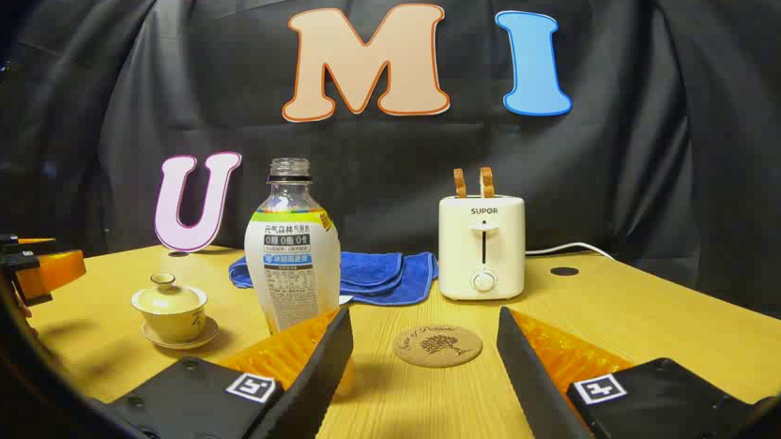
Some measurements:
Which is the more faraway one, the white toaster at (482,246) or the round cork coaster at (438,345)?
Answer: The white toaster.
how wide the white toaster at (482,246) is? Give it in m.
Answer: ~0.12 meters.
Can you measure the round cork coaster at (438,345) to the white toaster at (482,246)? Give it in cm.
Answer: ~17 centimeters.
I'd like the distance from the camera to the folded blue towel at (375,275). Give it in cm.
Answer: ~48 centimeters.
